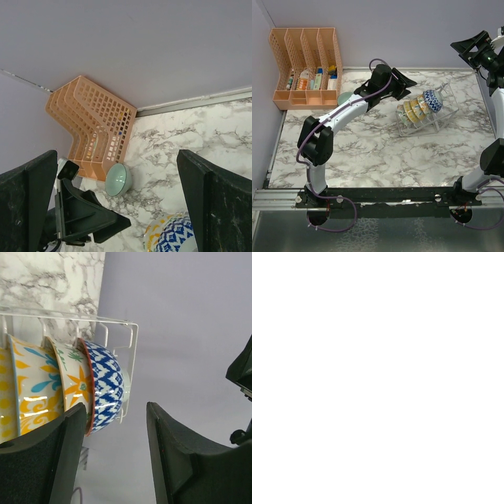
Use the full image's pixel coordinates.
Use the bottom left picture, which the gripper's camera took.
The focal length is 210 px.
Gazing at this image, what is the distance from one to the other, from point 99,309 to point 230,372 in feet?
1.538

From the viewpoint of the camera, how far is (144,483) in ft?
2.298

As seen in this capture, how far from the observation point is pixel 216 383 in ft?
1.900

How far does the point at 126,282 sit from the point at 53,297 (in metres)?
0.272

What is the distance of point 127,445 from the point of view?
698 mm

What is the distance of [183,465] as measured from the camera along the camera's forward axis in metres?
0.060

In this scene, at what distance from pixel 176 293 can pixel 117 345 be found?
0.746ft

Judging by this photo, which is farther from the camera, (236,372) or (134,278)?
(134,278)

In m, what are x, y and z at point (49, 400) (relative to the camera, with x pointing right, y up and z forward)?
(-0.067, -0.019, 0.179)

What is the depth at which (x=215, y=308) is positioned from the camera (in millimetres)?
552

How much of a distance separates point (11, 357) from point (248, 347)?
10.89 inches

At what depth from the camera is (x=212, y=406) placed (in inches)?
23.30

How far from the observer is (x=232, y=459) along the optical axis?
40mm

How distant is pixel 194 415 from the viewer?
61.3cm

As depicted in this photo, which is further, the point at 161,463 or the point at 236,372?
the point at 236,372

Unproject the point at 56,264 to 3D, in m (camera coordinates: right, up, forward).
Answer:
(-0.138, 0.225, 0.406)

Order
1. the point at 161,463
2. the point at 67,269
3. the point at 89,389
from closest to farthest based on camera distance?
1. the point at 161,463
2. the point at 89,389
3. the point at 67,269
